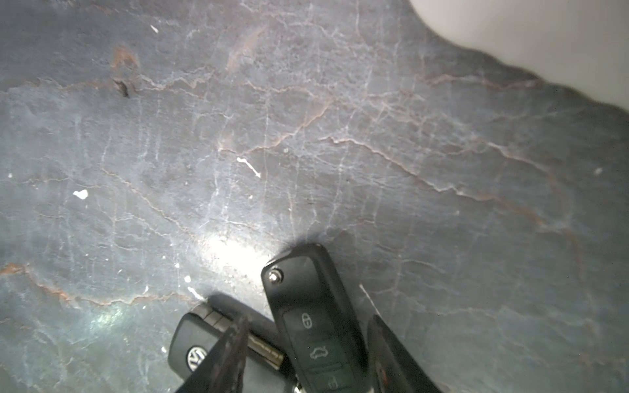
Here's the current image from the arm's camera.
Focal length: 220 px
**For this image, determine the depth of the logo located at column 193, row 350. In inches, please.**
About 4.2 in.

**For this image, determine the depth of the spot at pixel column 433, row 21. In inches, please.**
About 3.6 in.

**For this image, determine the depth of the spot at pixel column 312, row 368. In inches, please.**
About 3.7 in.

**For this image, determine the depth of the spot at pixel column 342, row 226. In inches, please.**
About 4.1 in.

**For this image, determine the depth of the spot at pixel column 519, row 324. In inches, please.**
About 3.6 in.

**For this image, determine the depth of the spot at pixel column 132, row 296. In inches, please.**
About 5.3 in.

